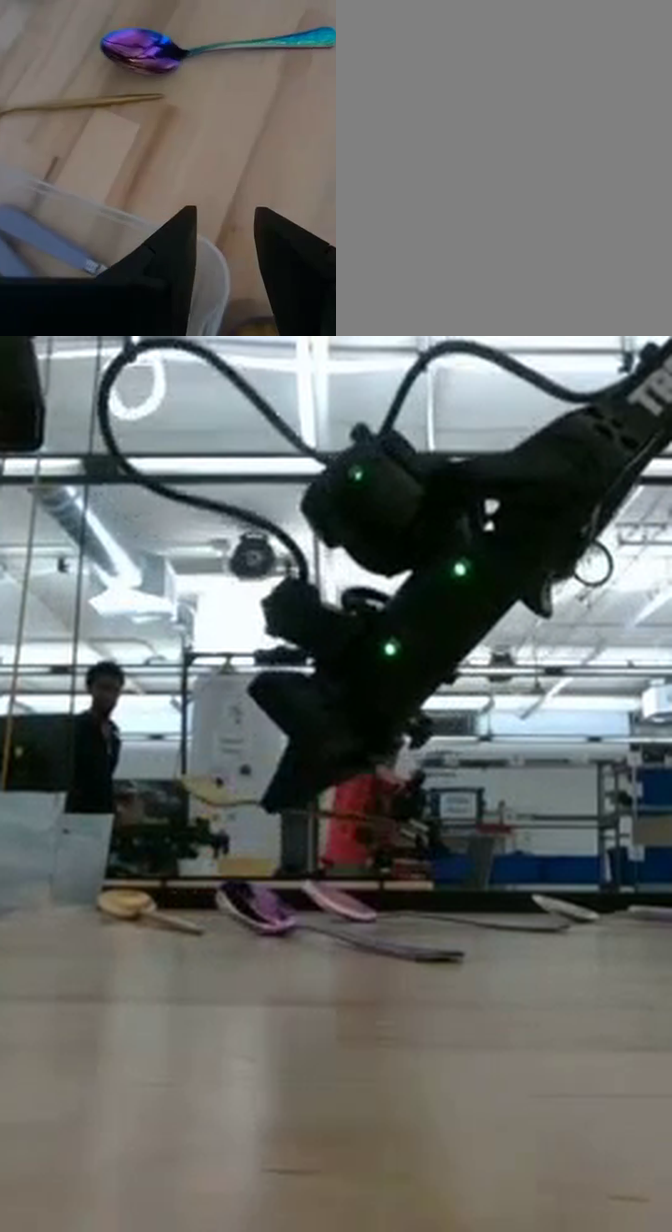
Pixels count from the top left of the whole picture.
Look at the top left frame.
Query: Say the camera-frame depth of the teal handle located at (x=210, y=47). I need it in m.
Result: 0.267
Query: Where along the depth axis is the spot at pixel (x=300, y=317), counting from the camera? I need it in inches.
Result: 2.6
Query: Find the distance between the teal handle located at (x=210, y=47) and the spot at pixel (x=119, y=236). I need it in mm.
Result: 179
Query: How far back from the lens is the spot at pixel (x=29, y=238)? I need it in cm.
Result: 23.8
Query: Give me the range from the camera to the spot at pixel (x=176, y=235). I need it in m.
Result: 0.080
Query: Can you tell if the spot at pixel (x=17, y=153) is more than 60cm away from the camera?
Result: No.
